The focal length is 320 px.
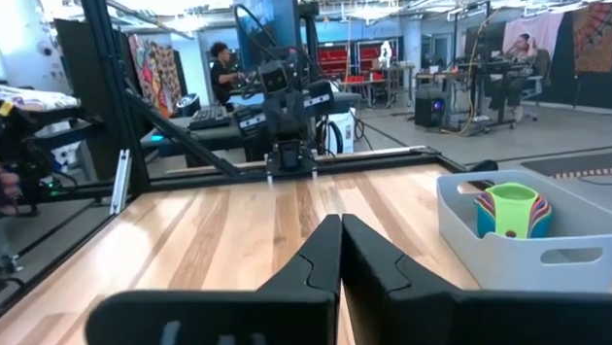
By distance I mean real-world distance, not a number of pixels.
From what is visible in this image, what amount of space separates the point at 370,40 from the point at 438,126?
1743 millimetres

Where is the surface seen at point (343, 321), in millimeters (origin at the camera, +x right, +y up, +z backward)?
(38, -153, -321)

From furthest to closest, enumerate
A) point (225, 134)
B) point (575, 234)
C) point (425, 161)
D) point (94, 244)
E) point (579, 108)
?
point (579, 108) > point (225, 134) > point (425, 161) > point (94, 244) > point (575, 234)

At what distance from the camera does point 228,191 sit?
0.713m

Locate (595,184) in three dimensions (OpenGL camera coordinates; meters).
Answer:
(2.487, -0.100, -2.622)

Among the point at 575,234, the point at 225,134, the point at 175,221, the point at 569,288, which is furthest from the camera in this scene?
the point at 225,134

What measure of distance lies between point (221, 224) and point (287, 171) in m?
0.240

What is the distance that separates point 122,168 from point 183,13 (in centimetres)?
413.0

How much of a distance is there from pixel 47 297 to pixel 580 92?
241.69 inches

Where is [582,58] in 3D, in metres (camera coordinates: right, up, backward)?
(3.941, 1.623, -4.382)

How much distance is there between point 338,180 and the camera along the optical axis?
726 millimetres

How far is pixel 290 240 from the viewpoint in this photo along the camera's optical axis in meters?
0.491

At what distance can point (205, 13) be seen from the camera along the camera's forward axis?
4.085 meters

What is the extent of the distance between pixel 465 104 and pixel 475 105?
140 mm

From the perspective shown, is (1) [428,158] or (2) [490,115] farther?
(2) [490,115]

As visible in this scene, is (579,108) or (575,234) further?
(579,108)

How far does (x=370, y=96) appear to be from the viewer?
5238mm

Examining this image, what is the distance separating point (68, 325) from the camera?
35.3 centimetres

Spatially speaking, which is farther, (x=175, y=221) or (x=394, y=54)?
(x=394, y=54)

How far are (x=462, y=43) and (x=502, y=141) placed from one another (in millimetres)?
1788

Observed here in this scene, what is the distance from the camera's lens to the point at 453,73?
4.682 meters

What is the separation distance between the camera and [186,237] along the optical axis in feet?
1.724

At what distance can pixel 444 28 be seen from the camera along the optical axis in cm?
480.0
